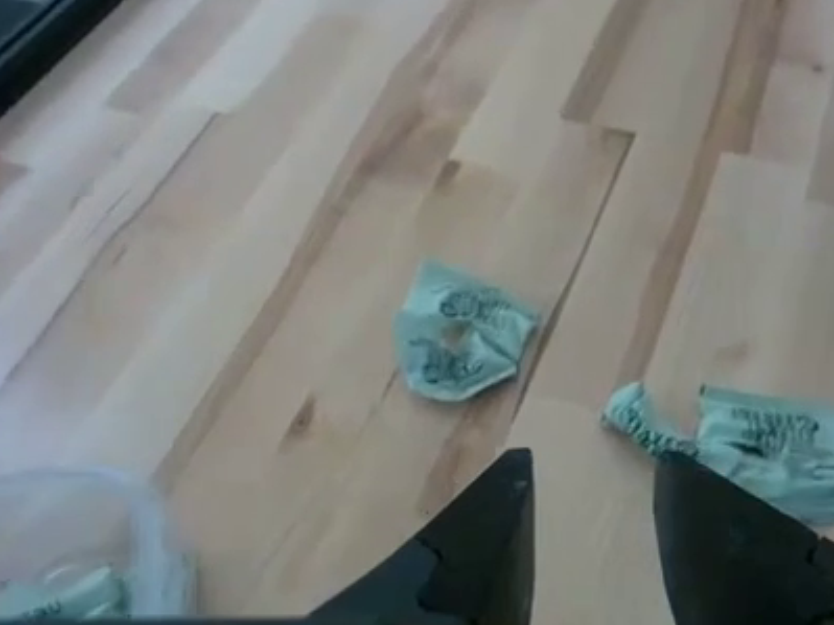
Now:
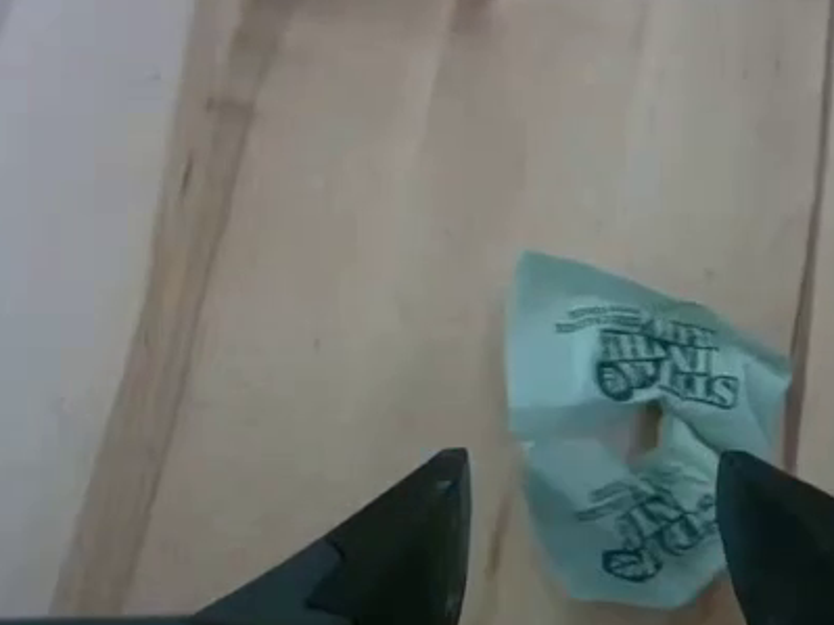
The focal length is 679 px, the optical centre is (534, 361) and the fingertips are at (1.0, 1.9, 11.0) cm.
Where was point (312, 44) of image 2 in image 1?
[377, 189]
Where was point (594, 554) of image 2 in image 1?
[420, 368]
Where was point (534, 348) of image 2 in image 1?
[419, 296]
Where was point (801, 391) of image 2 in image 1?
[550, 333]
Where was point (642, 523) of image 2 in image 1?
[442, 356]
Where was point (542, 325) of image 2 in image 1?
[425, 289]
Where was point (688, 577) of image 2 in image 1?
[461, 389]
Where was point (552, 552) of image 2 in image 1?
[402, 364]
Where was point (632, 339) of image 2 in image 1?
[464, 298]
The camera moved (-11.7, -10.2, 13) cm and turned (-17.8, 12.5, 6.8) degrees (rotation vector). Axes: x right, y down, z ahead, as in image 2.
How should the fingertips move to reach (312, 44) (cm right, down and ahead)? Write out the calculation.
Match in image 1: (377, 189)
Lens distortion: small
With the camera's turn undone = (377, 189) rotated by (17.8, -12.5, -6.8) degrees = (132, -57)
Shift in x = 132 - 312 = -180 px
Pixels from centre = 132 - 534 = -402 px
Depth = (focal length · move right - pixels from centre · move ahead) / shift = (679 · (-11.7) - (-402) · 13) / (-180) = (-7944.3 - (-5226)) / (-180) = -2718.3 / (-180) = 15.1 cm
Right of the camera = (x - centre x) · depth / focal length = (312 - 534) · 15.1 / 679 = -4.9 cm
Down from the camera = (y - centre y) · depth / focal length = (44 - 361) · 15.1 / 679 = -7.0 cm
Offset = (right, down, depth) - fingertips = (-4.9, -7.0, 15.1) - (1.0, 1.9, 11.0) = (-5.9, -8.9, 4.1) cm
Is that point where the fingertips would close? no
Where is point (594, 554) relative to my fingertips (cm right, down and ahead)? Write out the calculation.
Match in image 1: (420, 368)
Lens distortion: small
With the camera's turn undone = (420, 368) rotated by (17.8, -12.5, -6.8) degrees = (238, 169)
Shift in y = 169 - 554 = -385 px
Pixels from centre = 169 - 361 = -192 px
Depth = (focal length · move down - pixels from centre · move ahead) / shift = (679 · (-10.2) - (-192) · 13) / (-385) = (-6925.8 - (-2496)) / (-385) = -4429.8 / (-385) = 11.5 cm
Right of the camera = (x - centre x) · depth / focal length = (594 - 534) · 11.5 / 679 = 1.0 cm
Down from the camera = (y - centre y) · depth / focal length = (554 - 361) · 11.5 / 679 = 3.3 cm
Offset = (right, down, depth) - fingertips = (1.0, 3.3, 11.5) - (1.0, 1.9, 11.0) = (0.0, 1.4, 0.5) cm
Is that point where the fingertips would close? maybe
